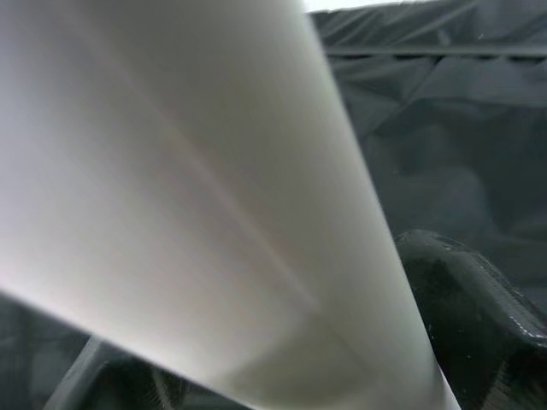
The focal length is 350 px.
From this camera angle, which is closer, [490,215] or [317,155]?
[317,155]

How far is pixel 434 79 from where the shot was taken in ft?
1.04

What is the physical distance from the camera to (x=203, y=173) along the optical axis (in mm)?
47

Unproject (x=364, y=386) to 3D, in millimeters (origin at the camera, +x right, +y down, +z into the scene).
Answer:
(16, 32, 61)

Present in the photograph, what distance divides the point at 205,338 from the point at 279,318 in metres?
0.01

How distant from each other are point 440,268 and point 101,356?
0.07 metres

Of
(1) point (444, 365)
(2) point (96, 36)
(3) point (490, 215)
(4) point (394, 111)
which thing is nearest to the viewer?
(2) point (96, 36)

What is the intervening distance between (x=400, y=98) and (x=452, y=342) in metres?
0.30

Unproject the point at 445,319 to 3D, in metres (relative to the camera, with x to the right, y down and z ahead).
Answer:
(0.033, 0.022, 0.067)

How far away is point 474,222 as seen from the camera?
0.22 m

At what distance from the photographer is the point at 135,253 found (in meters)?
0.05

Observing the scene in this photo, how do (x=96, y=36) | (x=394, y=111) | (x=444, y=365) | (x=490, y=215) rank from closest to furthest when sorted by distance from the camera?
1. (x=96, y=36)
2. (x=444, y=365)
3. (x=490, y=215)
4. (x=394, y=111)

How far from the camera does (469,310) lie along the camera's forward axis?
0.06m

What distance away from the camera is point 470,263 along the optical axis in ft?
0.22

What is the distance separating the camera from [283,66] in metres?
0.04

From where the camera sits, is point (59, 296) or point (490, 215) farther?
point (490, 215)

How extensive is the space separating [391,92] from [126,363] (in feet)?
1.09

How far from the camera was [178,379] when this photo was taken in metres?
0.07

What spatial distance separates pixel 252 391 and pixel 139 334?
24 mm

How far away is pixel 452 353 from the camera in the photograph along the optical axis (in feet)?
0.22

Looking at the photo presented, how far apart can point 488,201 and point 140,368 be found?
23.4cm

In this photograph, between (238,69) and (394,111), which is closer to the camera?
(238,69)

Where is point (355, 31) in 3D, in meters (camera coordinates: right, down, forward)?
(0.099, -0.215, 0.426)
